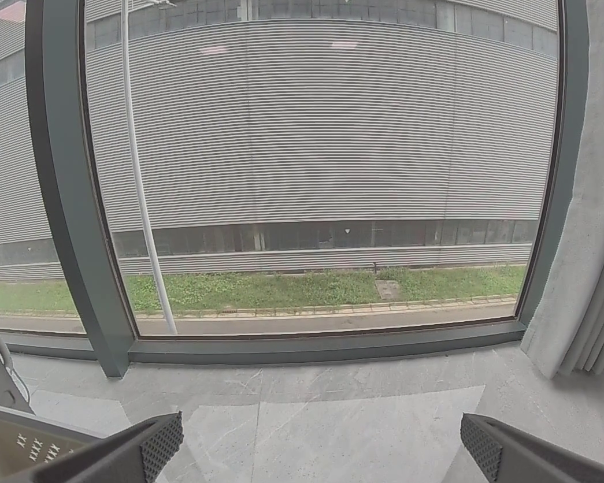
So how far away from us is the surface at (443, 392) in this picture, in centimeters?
Close to 75.4 cm.
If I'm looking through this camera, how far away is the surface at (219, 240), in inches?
Depth: 34.1 in.
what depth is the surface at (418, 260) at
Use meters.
Maybe 0.909 m.
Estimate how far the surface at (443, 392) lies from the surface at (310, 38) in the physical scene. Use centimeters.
They're about 103.2 cm apart.
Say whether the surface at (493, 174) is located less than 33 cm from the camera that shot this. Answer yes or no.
No.
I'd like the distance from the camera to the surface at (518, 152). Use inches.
Looks like 31.4 in.
